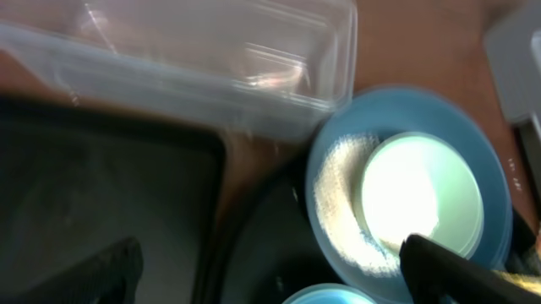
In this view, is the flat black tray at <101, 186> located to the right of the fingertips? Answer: no
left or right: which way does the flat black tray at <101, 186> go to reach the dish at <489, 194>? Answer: right
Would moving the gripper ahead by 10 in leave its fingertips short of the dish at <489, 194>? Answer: no
